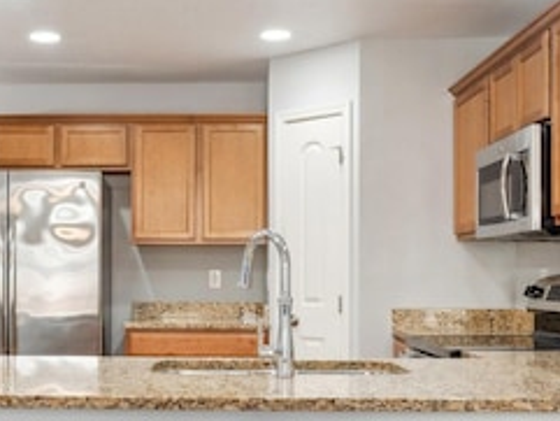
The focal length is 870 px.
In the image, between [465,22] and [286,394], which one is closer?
[286,394]

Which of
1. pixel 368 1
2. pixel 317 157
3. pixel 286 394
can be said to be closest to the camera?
pixel 286 394

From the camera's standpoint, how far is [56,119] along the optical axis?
5106 mm

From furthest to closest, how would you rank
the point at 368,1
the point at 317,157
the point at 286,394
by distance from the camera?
the point at 317,157
the point at 368,1
the point at 286,394

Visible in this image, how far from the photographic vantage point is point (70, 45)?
4.62 metres

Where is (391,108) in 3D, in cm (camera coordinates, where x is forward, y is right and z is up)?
(457, 55, 51)

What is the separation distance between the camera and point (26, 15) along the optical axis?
4092mm

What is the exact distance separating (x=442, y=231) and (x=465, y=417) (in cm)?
249

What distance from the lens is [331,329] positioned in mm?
4611

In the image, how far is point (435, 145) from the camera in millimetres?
4565

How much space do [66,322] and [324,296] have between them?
1.42 meters

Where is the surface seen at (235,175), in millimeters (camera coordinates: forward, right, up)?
(5155, -268, 198)

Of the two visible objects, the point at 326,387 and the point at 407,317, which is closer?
the point at 326,387

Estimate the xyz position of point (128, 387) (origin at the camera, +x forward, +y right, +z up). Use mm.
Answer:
(2051, -365, -426)

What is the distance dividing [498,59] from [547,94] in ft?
1.77

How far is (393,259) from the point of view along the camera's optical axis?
449cm

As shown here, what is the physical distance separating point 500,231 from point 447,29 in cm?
128

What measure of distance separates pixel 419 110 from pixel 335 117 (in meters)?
0.43

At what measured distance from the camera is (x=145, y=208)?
5119 millimetres

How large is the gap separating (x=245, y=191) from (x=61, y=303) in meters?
1.25

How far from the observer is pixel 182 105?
5.55m

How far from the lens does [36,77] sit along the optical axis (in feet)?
17.5

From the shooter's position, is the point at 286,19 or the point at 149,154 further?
the point at 149,154
